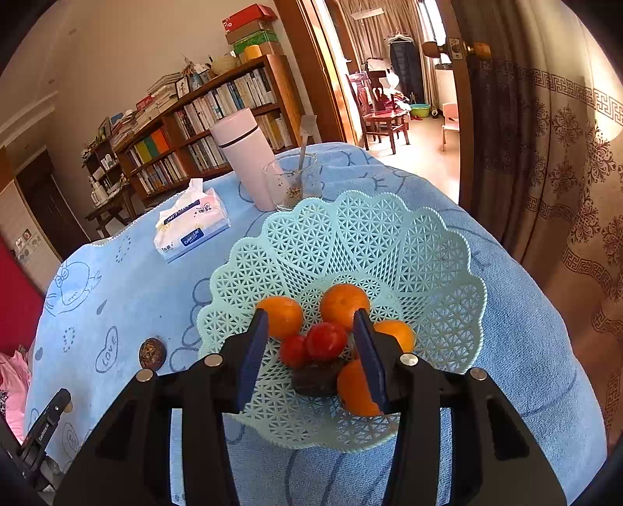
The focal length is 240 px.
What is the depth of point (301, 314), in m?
0.192
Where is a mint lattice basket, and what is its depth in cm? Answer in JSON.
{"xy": [409, 264], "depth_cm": 19.8}
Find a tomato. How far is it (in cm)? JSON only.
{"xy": [325, 343], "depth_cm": 15.5}
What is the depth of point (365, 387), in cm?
11.2
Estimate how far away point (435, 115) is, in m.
3.121
